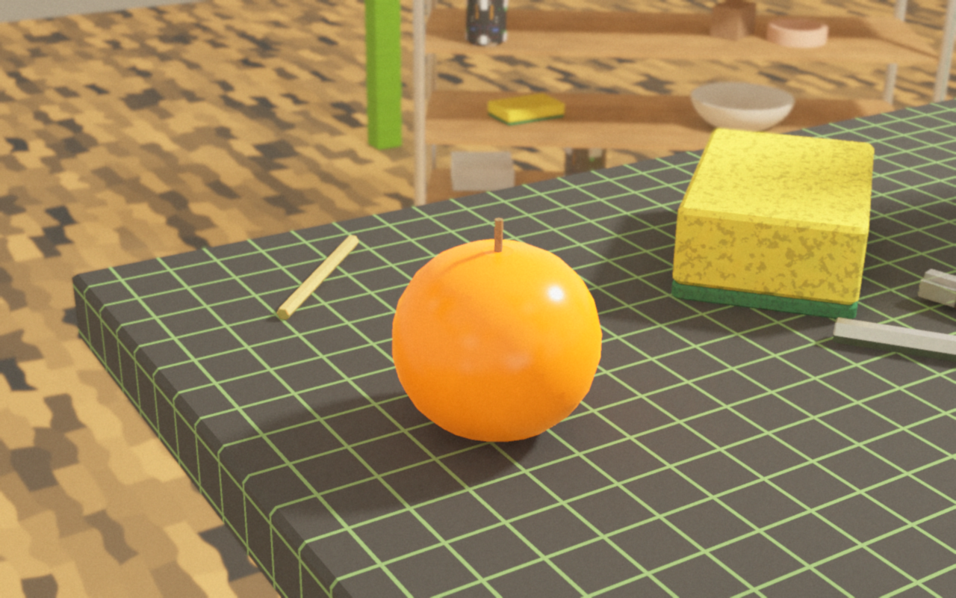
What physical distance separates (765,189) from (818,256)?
4.2 centimetres

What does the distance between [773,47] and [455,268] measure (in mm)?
1817

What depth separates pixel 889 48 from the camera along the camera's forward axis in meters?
2.119

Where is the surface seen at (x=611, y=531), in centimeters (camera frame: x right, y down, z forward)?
(3.7, 6.5, 38.1)

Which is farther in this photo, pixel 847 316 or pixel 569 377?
pixel 847 316

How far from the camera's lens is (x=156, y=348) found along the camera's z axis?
1.576ft

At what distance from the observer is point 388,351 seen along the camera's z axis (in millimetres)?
481

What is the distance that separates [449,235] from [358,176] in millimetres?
2750

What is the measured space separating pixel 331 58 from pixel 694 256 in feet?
12.841

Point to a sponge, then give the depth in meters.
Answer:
(775, 224), 0.501 meters

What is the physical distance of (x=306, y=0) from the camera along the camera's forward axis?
5086mm

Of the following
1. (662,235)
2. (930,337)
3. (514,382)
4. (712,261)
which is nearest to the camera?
(514,382)

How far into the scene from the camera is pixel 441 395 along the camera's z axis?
400 millimetres

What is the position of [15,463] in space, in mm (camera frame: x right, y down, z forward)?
(-712, 252, 2089)

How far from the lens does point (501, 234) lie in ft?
1.335

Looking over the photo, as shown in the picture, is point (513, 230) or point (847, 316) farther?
point (513, 230)

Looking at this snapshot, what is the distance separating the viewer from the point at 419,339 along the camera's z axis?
40.0 cm

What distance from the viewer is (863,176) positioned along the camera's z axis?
546mm
